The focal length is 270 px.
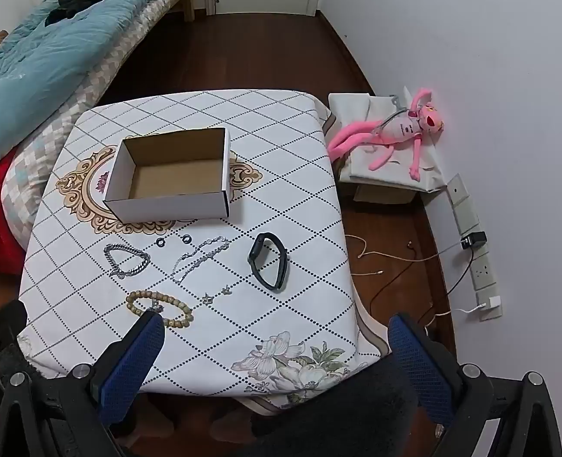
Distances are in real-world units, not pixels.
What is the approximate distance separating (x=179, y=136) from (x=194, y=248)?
0.17 metres

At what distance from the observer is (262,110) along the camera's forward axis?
0.49 m

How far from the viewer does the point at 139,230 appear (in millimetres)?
364

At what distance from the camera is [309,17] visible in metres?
1.76

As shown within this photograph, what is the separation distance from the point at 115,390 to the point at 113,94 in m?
1.59

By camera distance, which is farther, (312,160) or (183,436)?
(183,436)

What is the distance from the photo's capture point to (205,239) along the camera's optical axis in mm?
368

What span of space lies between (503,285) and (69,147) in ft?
3.55

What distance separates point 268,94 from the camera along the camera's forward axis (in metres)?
0.52

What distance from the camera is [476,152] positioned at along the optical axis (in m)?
0.58

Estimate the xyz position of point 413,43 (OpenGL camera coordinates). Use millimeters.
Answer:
(500, 698, -730)

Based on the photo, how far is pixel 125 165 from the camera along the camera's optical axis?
0.37 m

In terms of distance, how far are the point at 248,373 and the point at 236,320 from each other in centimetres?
7.1

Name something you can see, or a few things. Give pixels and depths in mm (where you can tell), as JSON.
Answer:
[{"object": "chunky silver chain bracelet", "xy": [126, 259]}, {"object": "thin silver chain", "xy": [202, 259]}, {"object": "pink plush toy", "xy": [399, 133], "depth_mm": 776}, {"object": "black fitness band", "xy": [268, 259]}, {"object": "beige bead bracelet", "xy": [159, 309]}, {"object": "empty white cardboard box", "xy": [172, 174], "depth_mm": 408}]

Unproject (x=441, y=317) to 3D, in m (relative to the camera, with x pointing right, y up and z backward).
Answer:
(0.539, -0.292, -0.738)

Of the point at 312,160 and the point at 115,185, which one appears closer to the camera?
the point at 115,185

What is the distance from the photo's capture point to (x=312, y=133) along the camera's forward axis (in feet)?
1.56

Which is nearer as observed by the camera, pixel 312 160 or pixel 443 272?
pixel 312 160
